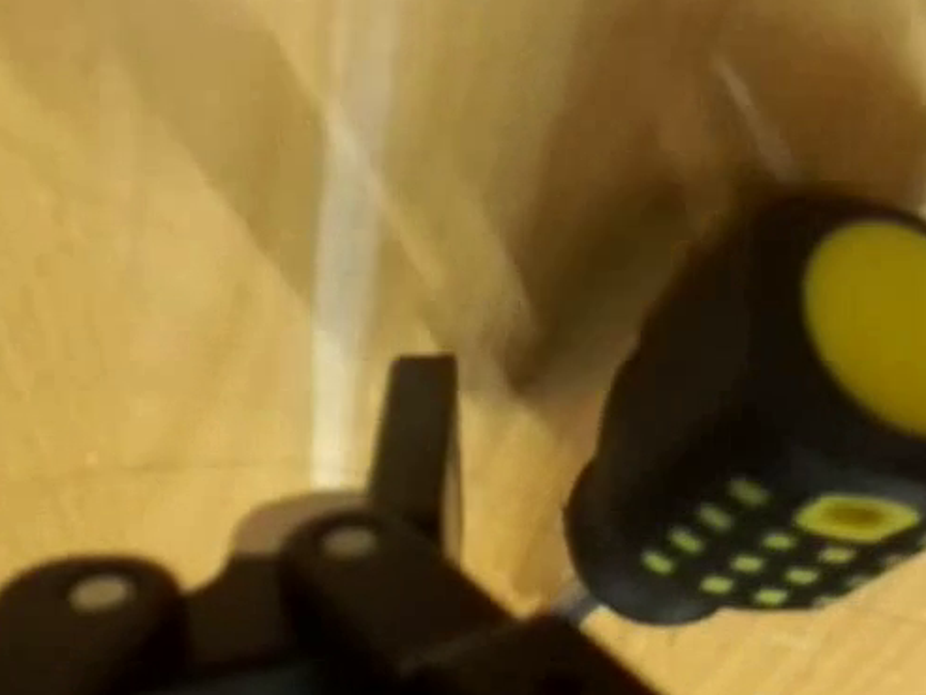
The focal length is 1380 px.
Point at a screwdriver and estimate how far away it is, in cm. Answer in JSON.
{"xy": [817, 401], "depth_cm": 12.6}
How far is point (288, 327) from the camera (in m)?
0.167
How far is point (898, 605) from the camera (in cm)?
21.3
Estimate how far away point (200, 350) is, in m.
0.171
